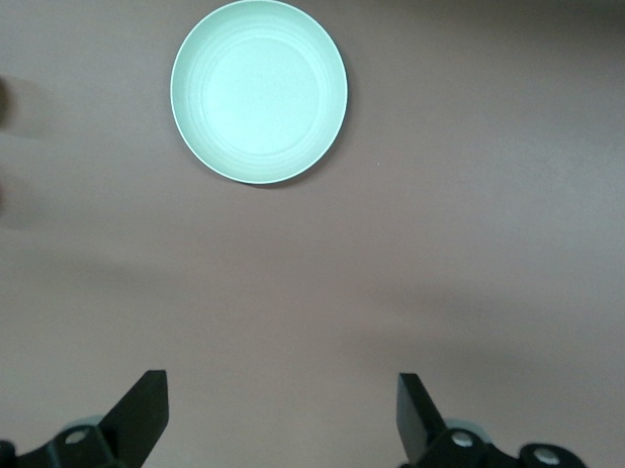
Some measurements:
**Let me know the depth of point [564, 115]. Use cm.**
50.9cm

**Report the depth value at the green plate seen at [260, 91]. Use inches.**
20.5in

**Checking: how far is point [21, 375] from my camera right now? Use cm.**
59.4cm

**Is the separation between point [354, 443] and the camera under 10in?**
no

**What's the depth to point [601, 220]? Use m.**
0.525m

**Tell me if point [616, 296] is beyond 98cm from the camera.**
no

